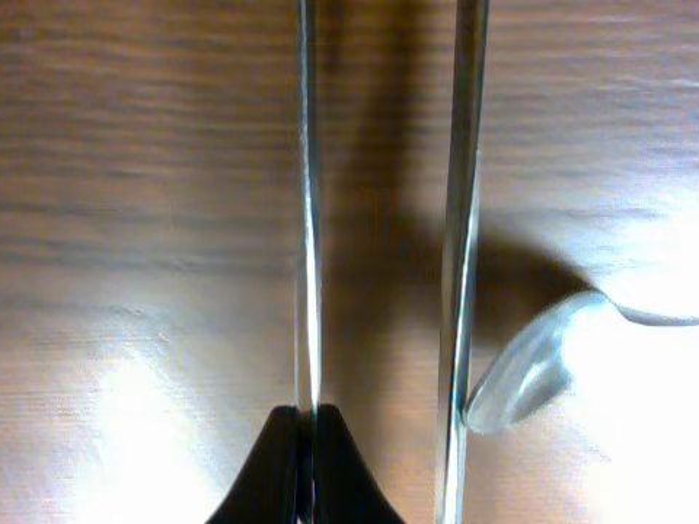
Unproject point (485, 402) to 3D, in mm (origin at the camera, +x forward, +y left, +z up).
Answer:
(107, -30, -31)

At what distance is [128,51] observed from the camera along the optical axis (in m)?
0.074

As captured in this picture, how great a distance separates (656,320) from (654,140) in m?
0.039

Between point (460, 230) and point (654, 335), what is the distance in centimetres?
4.9

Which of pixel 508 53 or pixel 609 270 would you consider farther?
pixel 609 270

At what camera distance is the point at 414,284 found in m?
0.093

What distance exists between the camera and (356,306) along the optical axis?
9.4 cm

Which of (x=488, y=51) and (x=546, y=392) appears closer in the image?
(x=488, y=51)

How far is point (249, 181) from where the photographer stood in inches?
3.28

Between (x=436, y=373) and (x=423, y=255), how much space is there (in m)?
0.029

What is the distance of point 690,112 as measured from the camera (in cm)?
8.3

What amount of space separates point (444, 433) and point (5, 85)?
0.370ft

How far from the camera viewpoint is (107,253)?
9.0cm

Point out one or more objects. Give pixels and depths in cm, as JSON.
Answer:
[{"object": "thin metal knife", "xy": [307, 220], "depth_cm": 8.6}]

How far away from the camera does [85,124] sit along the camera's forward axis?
0.079 meters

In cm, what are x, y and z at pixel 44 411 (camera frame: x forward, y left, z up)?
(10.8, 7.4, -3.6)

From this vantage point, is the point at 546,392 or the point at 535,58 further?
the point at 546,392

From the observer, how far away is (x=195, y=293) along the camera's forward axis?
3.73 inches
